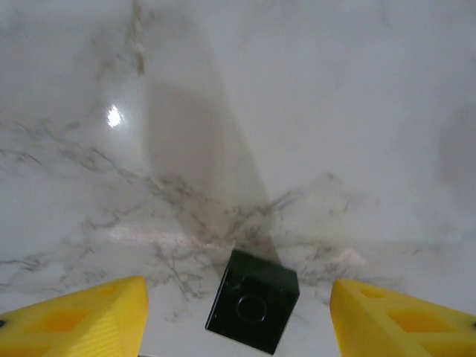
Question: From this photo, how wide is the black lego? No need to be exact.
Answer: ~3 cm

